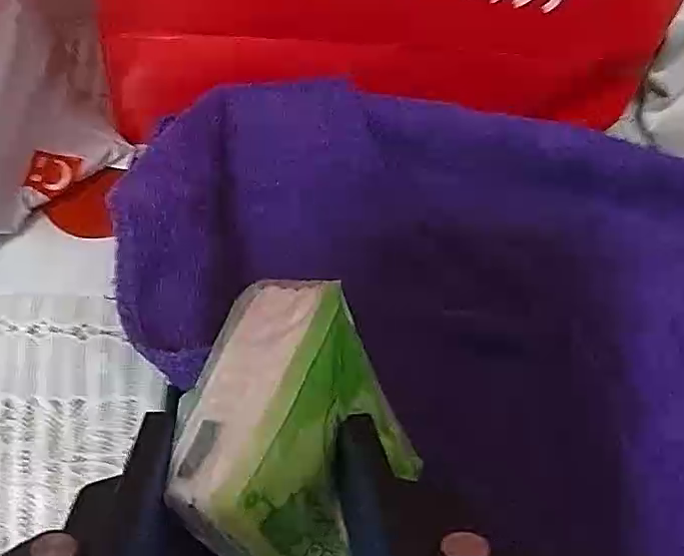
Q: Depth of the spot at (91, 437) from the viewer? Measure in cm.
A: 16.7 cm
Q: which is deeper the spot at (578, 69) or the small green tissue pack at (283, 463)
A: The spot at (578, 69)
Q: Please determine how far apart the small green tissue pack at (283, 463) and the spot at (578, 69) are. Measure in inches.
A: 7.9 in
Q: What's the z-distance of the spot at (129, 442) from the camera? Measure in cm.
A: 16.8 cm
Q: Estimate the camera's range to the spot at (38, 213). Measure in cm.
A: 20.3 cm
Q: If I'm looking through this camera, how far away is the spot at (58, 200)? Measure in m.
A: 0.206 m
